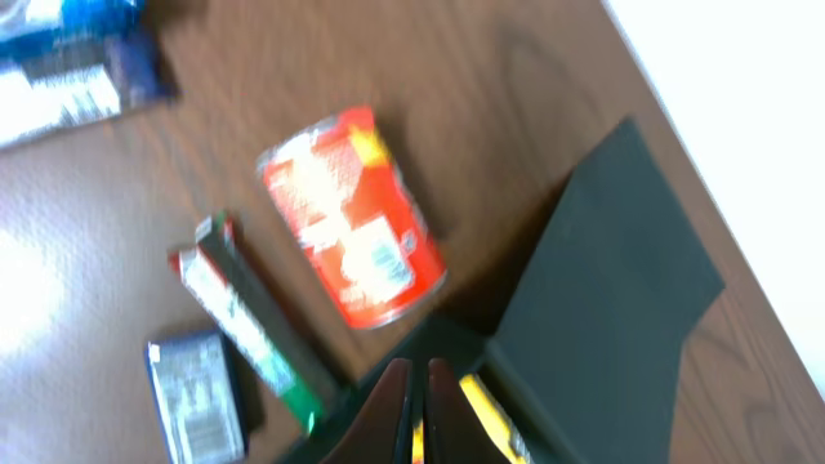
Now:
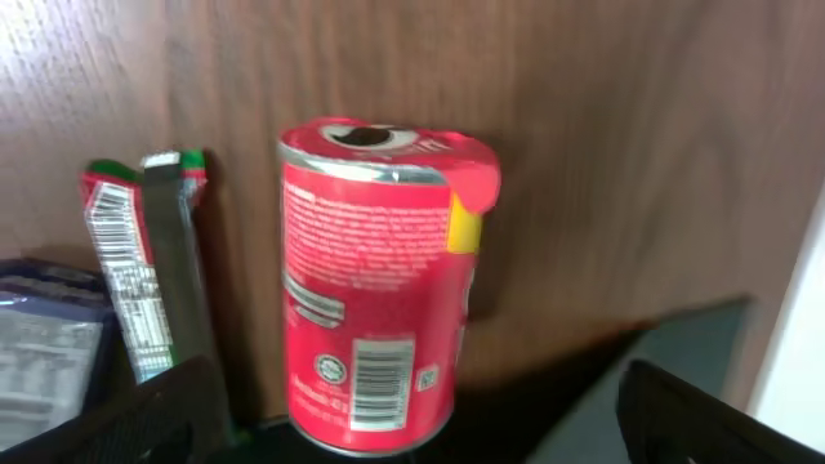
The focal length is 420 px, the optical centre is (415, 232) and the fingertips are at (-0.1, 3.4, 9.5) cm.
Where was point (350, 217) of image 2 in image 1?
[308, 175]
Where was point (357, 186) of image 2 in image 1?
[301, 155]
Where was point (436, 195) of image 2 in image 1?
[340, 132]
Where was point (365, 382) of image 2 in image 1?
[372, 257]
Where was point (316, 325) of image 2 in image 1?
[328, 247]
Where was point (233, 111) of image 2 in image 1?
[226, 186]
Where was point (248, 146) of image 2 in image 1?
[244, 199]
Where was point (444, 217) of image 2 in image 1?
[351, 143]
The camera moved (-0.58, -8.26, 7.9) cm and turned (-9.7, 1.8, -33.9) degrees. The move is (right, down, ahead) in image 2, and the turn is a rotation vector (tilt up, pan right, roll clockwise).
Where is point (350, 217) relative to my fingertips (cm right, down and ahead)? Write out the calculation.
Match in image 1: (308, 175)
Lens distortion: small
Corrected for the turn = (308, 175) rotated by (9.7, -1.8, 33.9) degrees = (363, 46)
Shift in y = 46 - 217 = -171 px
Pixels from centre = 46 - 232 = -186 px
Depth = (focal length * move down - pixels from centre * move ahead) / shift = (420 * (-8.26) - (-186) * 7.9) / (-171) = (-3469.2 - (-1469.4)) / (-171) = -1999.8 / (-171) = 11.7 cm
Right of the camera = (x - centre x) * depth / focal length = (350 - 415) * 11.7 / 420 = -1.8 cm
Down from the camera = (y - centre y) * depth / focal length = (217 - 232) * 11.7 / 420 = -0.4 cm
Offset = (right, down, depth) - fingertips = (-1.8, -0.4, 11.7) - (-0.1, 3.4, 9.5) = (-1.7, -3.8, 2.2) cm
Between the fingers? no
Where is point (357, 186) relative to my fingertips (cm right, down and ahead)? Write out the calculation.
Match in image 1: (301, 155)
Lens distortion: small
Corrected for the turn = (301, 155) rotated by (9.7, -1.8, 33.9) degrees = (368, 22)
Shift in y = 22 - 186 = -164 px
Pixels from centre = 22 - 232 = -210 px
Depth = (focal length * move down - pixels from centre * move ahead) / shift = (420 * (-8.26) - (-210) * 7.9) / (-164) = (-3469.2 - (-1659)) / (-164) = -1810.2 / (-164) = 11.0 cm
Right of the camera = (x - centre x) * depth / focal length = (357 - 415) * 11.0 / 420 = -1.5 cm
Down from the camera = (y - centre y) * depth / focal length = (186 - 232) * 11.0 / 420 = -1.2 cm
Offset = (right, down, depth) - fingertips = (-1.5, -1.2, 11.0) - (-0.1, 3.4, 9.5) = (-1.4, -4.6, 1.5) cm
Between the fingers? no
